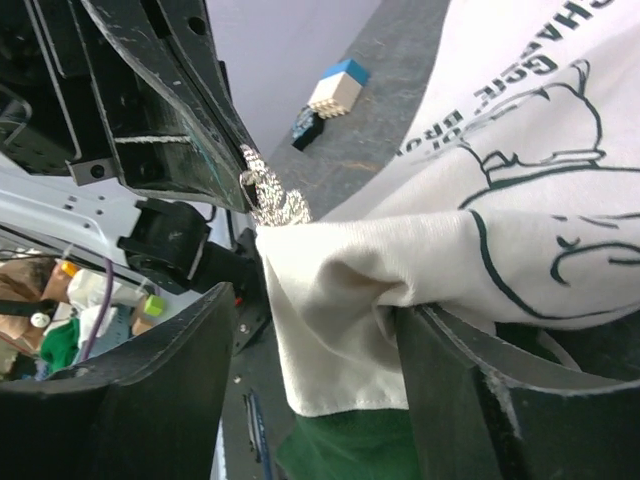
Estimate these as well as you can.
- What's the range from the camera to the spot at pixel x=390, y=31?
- 55.5 cm
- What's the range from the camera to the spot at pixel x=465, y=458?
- 7.7 cm
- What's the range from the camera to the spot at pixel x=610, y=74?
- 22.5 cm
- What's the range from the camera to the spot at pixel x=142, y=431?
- 7.0 cm
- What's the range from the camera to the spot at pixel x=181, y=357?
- 8.9 cm
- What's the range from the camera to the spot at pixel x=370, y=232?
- 11.8 cm
